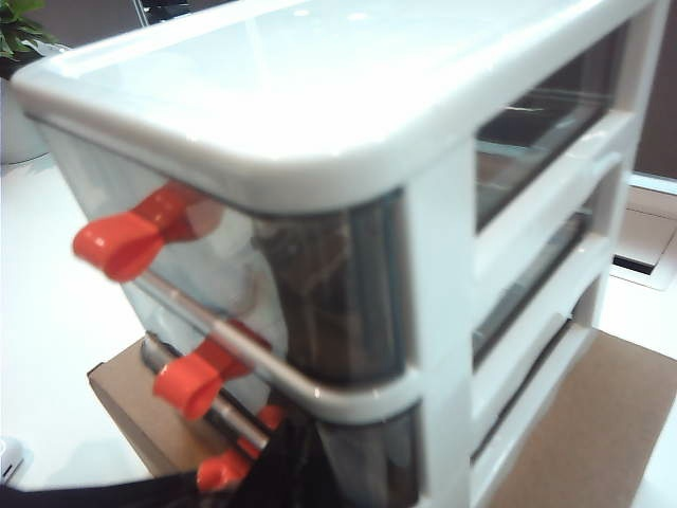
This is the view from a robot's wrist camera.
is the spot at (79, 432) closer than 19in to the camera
Yes
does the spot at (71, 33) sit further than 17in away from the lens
Yes
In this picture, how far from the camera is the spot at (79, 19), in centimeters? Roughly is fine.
106
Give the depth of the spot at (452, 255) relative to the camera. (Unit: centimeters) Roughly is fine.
9
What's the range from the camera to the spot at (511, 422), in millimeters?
180
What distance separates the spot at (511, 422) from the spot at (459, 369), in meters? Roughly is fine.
0.09
